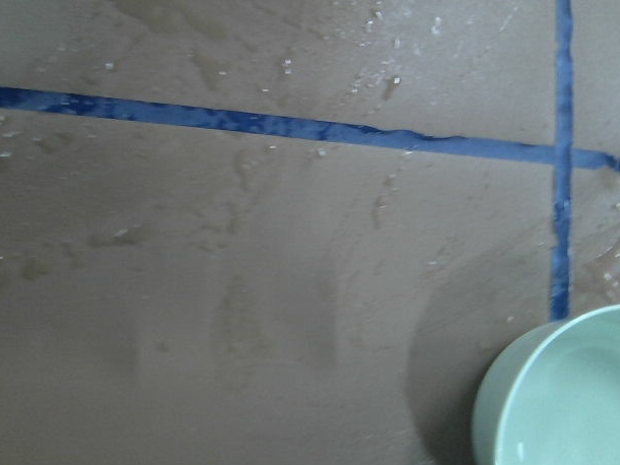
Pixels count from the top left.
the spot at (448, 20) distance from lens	0.247 m
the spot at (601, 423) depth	0.229 m
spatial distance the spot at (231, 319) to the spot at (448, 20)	0.187 m
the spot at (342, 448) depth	0.217 m
